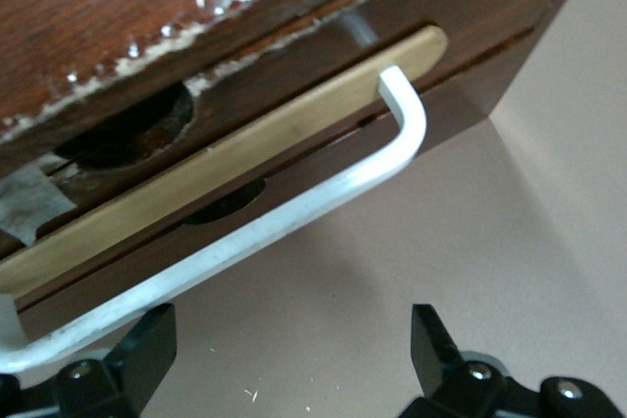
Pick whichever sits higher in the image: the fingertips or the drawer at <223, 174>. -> the drawer at <223, 174>
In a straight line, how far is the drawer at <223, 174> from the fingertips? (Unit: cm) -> 6.9
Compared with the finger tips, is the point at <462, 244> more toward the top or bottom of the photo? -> top
